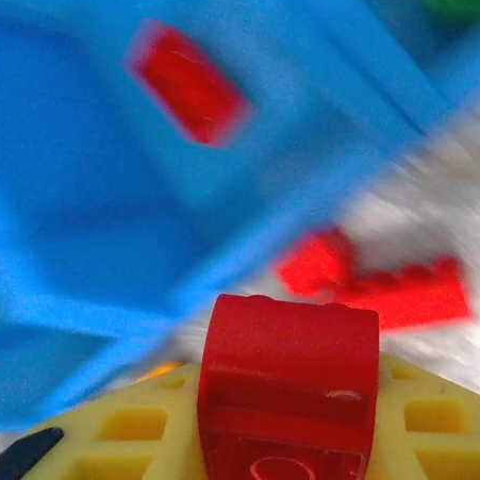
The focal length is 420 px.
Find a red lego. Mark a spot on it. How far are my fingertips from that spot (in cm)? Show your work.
Where the fingertips would meet: pixel (282, 382), depth ≈ 9.3 cm
Red lego: pixel (287, 402), depth ≈ 6.9 cm
Ahead = object depth - fingertip depth = 6.9 - 9.3 = -2.4 cm
Right of the fingertips ≈ 0.1 cm
Down from the fingertips ≈ -0.6 cm
Total distance = sqrt(ahead^2 + right^2 + down^2) = sqrt((-2.4)^2 + 0.1^2 + (-0.6)^2) = 2.5 cm
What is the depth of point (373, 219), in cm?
21.3
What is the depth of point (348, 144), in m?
0.16
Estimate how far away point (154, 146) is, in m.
0.26
